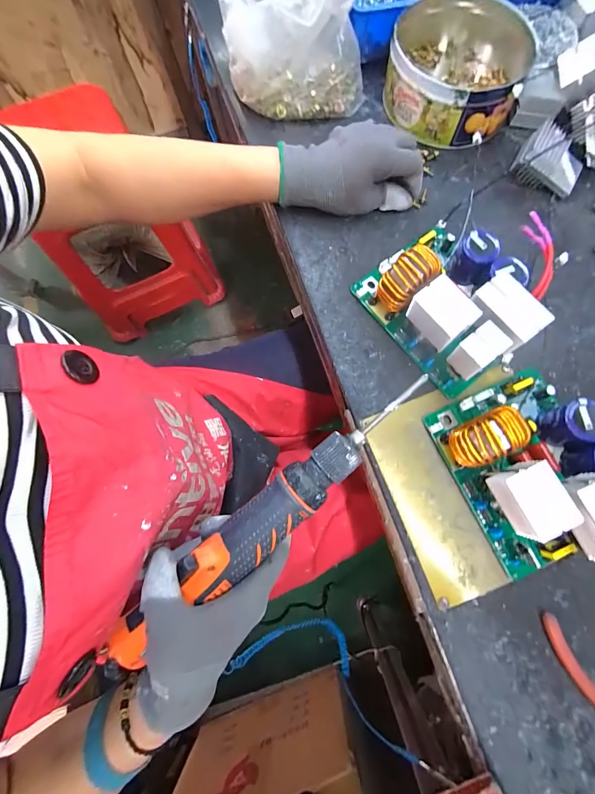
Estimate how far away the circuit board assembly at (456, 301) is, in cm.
31.2
